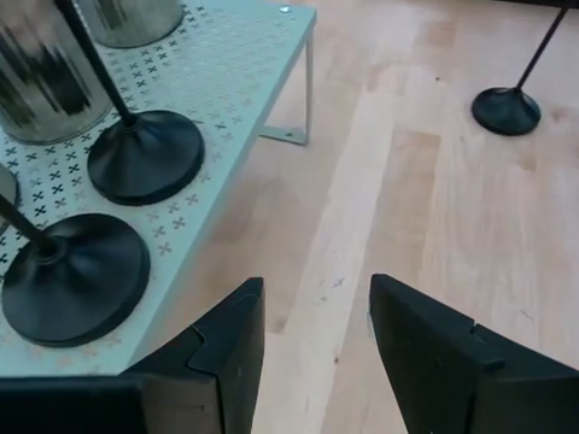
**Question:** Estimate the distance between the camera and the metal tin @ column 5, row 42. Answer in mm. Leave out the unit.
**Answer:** 191

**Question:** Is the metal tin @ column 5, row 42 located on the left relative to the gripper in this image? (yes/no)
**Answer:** yes

